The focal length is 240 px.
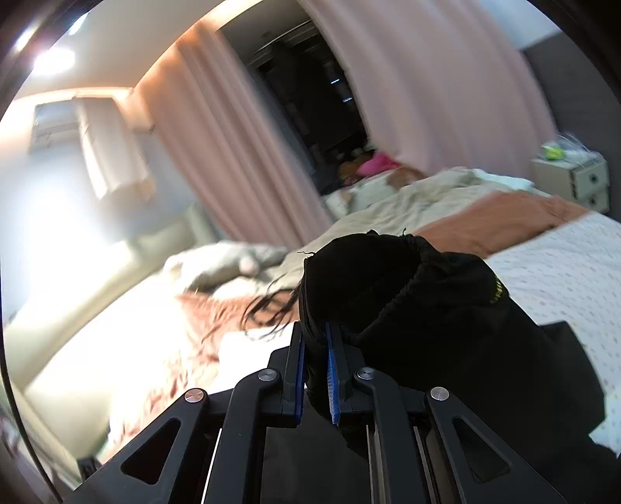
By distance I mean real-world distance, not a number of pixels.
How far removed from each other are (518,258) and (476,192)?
1.178 feet

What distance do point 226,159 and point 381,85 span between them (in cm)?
102.4

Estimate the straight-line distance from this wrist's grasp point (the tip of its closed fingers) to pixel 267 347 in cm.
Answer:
59.1

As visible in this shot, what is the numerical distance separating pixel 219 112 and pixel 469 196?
1437mm

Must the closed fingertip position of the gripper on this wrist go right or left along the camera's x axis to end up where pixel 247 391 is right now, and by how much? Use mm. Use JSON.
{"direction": "left", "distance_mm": 23}

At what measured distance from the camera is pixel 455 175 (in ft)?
2.71

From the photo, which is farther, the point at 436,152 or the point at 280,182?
the point at 280,182

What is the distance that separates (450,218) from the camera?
64.3 cm

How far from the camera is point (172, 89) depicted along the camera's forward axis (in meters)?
1.14

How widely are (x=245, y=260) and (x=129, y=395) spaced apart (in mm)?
806

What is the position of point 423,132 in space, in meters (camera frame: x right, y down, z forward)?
(0.588, -0.725, 1.043)

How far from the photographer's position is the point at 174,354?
850 millimetres

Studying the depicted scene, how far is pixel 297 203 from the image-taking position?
139.9cm

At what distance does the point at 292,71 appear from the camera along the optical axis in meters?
1.30

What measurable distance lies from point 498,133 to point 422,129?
0.47m

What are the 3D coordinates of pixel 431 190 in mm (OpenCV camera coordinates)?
(488, -319, 878)

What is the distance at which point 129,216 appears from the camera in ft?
3.87

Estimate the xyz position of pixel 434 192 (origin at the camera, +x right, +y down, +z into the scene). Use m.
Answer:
(0.492, -0.308, 0.860)

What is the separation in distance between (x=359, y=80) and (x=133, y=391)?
1.79 metres

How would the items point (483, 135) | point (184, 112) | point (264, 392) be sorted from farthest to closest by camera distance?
1. point (184, 112)
2. point (483, 135)
3. point (264, 392)

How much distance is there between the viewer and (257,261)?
1.10m

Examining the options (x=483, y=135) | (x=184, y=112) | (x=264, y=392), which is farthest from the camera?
(x=184, y=112)

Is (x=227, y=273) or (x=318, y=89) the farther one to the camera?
(x=318, y=89)

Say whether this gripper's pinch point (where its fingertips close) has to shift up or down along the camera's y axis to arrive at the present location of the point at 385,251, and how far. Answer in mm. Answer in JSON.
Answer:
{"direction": "up", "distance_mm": 48}

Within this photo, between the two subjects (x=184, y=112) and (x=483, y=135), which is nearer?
(x=483, y=135)

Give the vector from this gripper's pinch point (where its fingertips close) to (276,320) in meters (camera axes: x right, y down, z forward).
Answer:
(-0.118, 0.126, 0.589)

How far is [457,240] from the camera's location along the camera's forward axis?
532 millimetres
